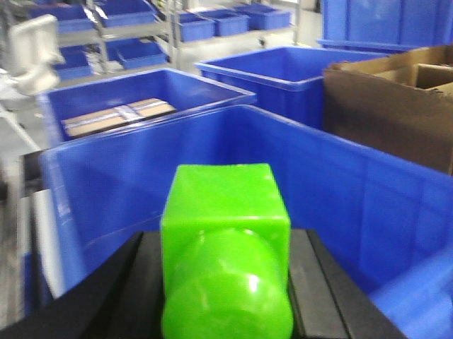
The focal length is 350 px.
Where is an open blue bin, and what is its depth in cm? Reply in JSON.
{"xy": [369, 205], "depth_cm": 40.1}
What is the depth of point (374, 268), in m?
0.42
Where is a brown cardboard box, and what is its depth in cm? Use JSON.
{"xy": [397, 105], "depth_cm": 53.5}
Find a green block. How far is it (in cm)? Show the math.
Pixel: (224, 205)
Edges: (162, 252), (289, 251)
Size in the image = sqrt((289 - 162)^2 + (252 - 251)^2) = 127 px
True size ≈ 3.1 cm
Distance = focal length * true size / size in the image = 350 * 3.1 / 127 = 8.5 cm
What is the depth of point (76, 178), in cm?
49.8
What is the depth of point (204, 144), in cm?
58.9
